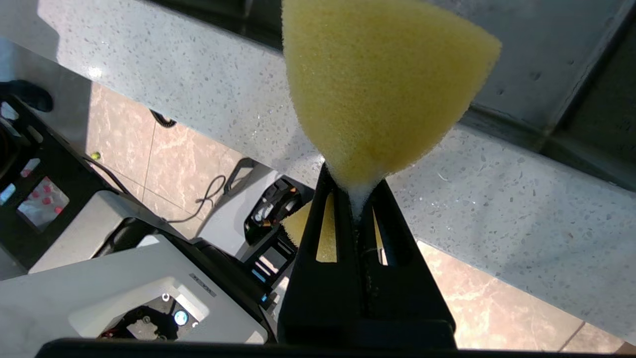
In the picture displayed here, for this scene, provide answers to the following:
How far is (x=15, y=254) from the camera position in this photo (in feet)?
1.325

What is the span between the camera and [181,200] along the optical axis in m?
1.442

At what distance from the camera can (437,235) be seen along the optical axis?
0.877 feet

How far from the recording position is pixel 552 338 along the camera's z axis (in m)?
1.046

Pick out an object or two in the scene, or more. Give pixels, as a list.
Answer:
- sponge (377, 85)

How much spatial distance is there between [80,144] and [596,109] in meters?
1.925

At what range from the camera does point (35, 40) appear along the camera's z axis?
1.194 feet

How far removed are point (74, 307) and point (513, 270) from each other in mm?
329

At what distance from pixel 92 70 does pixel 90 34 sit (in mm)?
36

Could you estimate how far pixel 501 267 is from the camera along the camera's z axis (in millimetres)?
257

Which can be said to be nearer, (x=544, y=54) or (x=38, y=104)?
(x=544, y=54)

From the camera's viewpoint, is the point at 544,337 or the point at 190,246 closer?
the point at 190,246

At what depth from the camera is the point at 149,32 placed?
306 mm

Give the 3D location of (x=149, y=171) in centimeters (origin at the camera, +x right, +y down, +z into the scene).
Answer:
(-77.6, -3.9, 147.4)

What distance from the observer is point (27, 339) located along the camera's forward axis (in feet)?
0.601

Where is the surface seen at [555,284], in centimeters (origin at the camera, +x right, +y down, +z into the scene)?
(18.4, 8.1, 24.7)

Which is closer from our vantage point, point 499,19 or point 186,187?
point 499,19

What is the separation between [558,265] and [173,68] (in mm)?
371
